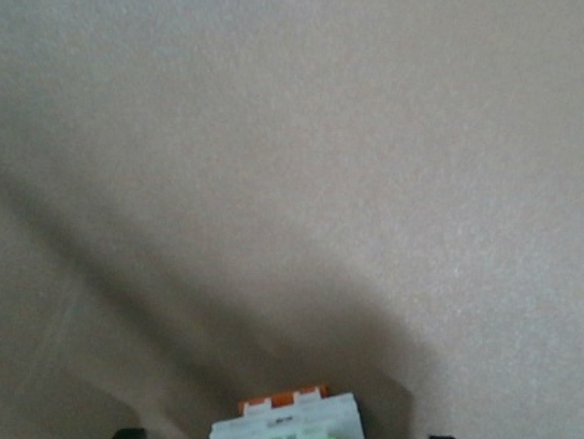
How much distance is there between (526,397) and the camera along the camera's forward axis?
15.4 centimetres

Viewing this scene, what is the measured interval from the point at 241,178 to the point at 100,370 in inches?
2.45

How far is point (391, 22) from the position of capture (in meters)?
0.139

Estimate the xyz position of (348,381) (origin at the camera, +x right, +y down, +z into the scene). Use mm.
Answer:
(15, 44, 151)

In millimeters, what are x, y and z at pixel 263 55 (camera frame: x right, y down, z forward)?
(-7, -39, 139)

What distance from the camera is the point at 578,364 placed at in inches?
6.04

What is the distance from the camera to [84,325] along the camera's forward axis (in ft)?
0.480

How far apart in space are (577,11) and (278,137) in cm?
8.1

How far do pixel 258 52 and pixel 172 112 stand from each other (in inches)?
0.99

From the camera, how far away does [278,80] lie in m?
0.140

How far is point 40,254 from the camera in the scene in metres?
0.143

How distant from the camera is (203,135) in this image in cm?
14.1

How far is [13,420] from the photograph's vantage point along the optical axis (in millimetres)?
149

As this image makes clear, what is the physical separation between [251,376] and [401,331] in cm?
4.2

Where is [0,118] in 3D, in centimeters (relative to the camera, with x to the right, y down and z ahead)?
(-6.8, -2.4, 13.9)

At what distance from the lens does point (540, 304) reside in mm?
151

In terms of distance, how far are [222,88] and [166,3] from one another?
0.074 ft

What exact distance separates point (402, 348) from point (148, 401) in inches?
2.73
